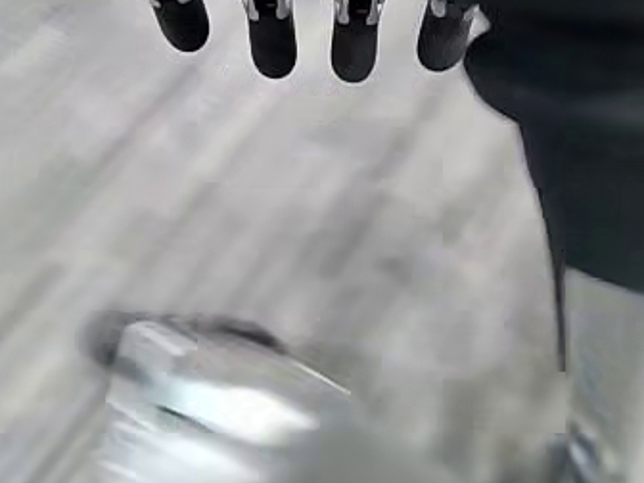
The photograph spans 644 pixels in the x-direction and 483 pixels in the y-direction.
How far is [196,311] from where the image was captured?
2.032 feet

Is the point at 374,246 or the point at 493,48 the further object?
the point at 374,246

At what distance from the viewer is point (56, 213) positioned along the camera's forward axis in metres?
0.60

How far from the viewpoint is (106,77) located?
63.3 centimetres

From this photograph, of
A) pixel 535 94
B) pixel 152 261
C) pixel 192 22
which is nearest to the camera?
pixel 535 94

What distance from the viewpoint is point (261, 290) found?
641 mm

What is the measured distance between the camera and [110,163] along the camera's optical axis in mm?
620

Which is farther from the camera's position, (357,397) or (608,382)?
(357,397)

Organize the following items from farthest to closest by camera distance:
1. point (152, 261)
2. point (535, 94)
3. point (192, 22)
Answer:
point (152, 261) > point (192, 22) > point (535, 94)

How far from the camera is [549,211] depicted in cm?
7.4

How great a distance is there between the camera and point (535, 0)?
5.8 cm

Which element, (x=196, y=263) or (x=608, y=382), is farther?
(x=196, y=263)

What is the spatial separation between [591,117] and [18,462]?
61.6cm

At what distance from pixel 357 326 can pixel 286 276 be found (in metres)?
0.10

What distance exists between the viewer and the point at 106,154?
2.035 ft

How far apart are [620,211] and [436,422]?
2.117ft

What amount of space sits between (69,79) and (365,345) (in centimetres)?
42.2

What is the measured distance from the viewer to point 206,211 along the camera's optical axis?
0.64m

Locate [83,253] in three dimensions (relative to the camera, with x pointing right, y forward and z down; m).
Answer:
(-0.234, 0.600, 0.011)

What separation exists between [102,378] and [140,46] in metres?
0.35

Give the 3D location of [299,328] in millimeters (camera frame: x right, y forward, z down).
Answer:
(-23, 645, 91)

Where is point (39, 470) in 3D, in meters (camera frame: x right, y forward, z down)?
(-0.251, 0.562, 0.202)

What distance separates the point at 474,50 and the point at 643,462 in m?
0.06
